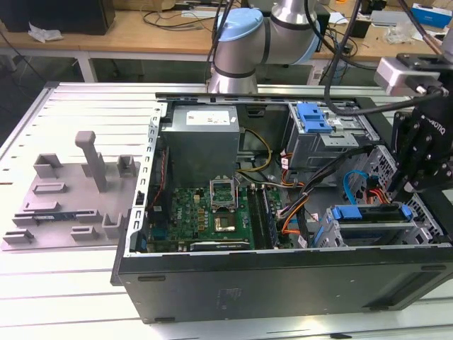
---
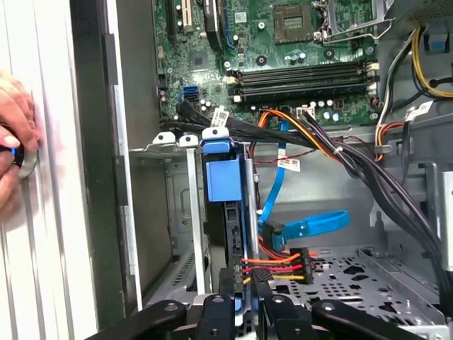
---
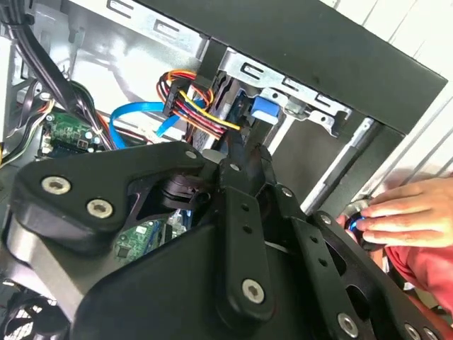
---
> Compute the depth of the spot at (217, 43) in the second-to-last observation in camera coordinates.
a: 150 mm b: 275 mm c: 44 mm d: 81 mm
b
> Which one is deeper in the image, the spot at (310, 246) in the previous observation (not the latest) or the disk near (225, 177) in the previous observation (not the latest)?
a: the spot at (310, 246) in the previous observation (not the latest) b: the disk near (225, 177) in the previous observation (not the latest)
a
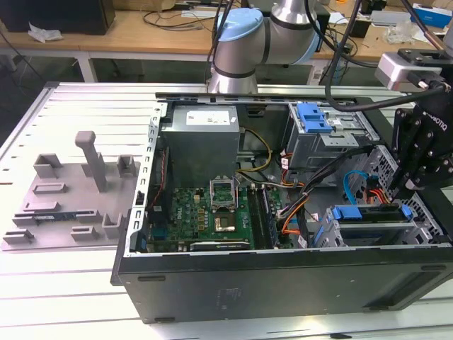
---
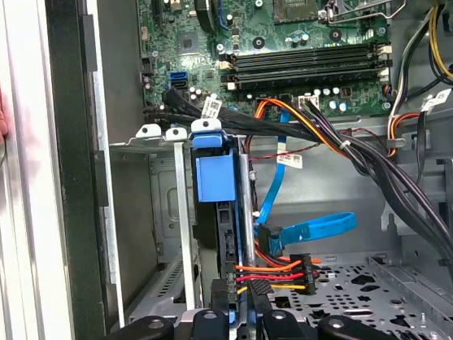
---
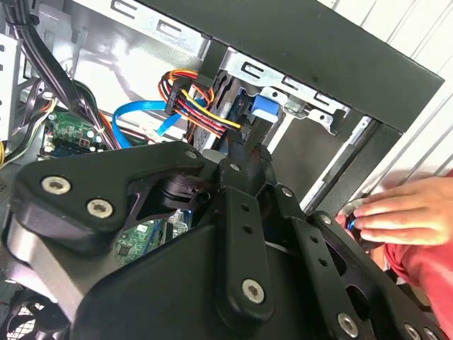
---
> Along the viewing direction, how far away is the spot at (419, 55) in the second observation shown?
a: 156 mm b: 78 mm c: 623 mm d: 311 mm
d
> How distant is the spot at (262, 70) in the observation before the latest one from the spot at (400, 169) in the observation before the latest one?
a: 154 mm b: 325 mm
a
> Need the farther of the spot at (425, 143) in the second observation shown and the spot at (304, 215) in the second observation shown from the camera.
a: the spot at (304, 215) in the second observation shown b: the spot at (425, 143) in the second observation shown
a
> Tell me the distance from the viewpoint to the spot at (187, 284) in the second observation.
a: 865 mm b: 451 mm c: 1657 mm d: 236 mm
d
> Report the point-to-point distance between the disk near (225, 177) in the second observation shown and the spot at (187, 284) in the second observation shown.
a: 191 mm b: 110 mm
b
